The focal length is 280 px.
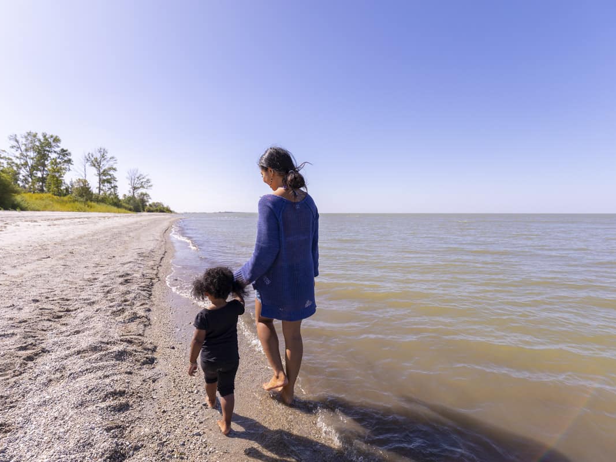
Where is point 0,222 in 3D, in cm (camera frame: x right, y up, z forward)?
(-1396, 37, 1198)

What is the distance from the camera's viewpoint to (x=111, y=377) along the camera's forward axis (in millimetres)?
2297

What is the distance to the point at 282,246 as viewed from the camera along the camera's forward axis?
2.21 m

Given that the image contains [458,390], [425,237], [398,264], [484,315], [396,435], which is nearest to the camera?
[396,435]

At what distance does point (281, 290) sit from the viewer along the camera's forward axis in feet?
7.41

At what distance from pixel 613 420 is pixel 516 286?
5148 mm

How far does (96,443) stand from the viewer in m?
1.65

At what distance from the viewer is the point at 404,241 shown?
59.8 ft

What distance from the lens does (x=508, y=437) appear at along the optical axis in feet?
7.94

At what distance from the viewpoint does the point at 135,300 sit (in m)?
4.38

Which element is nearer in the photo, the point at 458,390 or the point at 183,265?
the point at 458,390

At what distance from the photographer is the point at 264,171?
234 cm

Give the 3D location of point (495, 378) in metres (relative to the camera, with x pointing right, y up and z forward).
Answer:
(2.12, -1.68, 3.27)

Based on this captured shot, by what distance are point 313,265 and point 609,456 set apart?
8.94ft

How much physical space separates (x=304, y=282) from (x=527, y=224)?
50447 millimetres

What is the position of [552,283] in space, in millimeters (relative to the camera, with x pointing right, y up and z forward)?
(6267, -1363, 7458)

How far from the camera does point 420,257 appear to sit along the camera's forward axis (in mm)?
11344

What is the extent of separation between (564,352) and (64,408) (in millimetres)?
5527

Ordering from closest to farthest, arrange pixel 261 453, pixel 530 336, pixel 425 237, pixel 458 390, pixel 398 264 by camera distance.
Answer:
pixel 261 453 → pixel 458 390 → pixel 530 336 → pixel 398 264 → pixel 425 237

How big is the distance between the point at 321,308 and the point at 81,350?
145 inches

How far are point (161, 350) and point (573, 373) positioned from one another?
4.80 meters

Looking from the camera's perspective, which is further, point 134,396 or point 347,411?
point 347,411

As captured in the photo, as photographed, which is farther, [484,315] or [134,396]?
[484,315]
